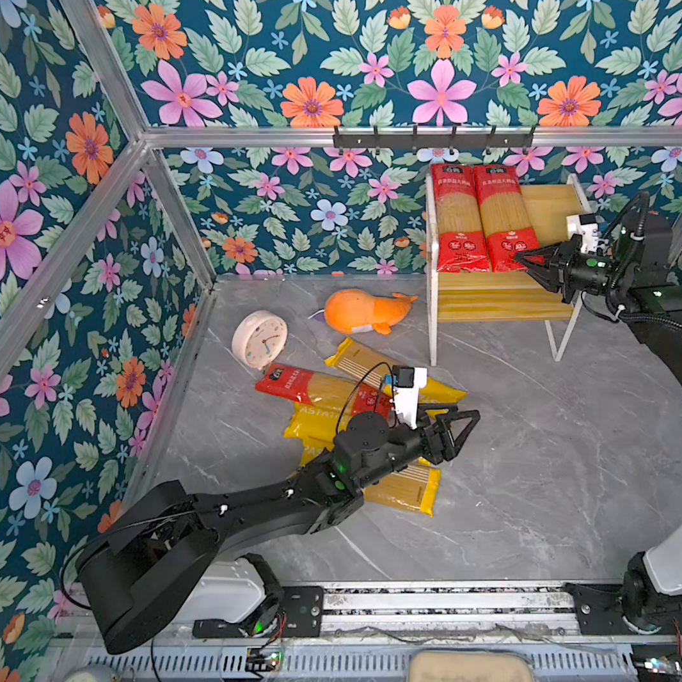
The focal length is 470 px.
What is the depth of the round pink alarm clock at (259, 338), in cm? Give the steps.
Real size ~ 12.5 cm
Opposite edges: (246, 364), (272, 312)
Apparent size = sqrt((272 - 246)**2 + (364 - 312)**2) = 58 px
Distance = focal length * real size / apparent size = 470 * 12.5 / 58 = 101.3 cm
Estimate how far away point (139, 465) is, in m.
0.971
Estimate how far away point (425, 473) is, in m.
0.886
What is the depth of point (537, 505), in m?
0.868
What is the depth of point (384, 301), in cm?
110.3
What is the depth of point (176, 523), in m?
0.479
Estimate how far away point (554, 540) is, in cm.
83.1
